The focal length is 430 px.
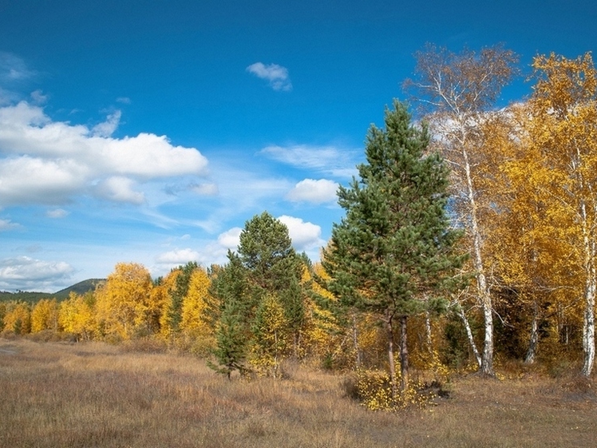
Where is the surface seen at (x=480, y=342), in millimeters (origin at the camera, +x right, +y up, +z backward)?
(11867, -7771, -27520)

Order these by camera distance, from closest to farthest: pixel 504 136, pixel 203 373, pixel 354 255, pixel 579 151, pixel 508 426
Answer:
pixel 508 426, pixel 354 255, pixel 579 151, pixel 504 136, pixel 203 373

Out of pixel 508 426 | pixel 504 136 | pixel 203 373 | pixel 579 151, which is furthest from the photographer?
pixel 203 373

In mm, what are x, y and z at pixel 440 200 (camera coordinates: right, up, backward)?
(4877, 794, -14552)

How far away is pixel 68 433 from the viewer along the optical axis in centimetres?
1097

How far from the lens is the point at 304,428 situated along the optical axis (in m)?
12.2

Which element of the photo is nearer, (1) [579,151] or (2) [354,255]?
(2) [354,255]

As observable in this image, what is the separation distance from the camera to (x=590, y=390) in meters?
15.0

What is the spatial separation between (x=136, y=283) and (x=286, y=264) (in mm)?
37762

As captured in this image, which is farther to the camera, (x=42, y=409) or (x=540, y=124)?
(x=540, y=124)

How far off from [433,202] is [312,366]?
20719 millimetres

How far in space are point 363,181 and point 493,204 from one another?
29.4 feet

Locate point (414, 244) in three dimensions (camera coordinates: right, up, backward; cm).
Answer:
(376, -67, -1373)

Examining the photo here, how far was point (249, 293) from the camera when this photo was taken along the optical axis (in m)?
32.3

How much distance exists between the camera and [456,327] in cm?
2593

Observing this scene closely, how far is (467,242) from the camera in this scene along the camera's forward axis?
20.3 m

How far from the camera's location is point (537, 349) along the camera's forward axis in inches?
962

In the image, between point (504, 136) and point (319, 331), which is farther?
point (319, 331)

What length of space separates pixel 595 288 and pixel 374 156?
34.8ft

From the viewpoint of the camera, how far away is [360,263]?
14210 millimetres

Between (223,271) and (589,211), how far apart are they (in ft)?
87.7

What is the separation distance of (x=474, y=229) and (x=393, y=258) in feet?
22.1

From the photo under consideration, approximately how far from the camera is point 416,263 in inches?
546
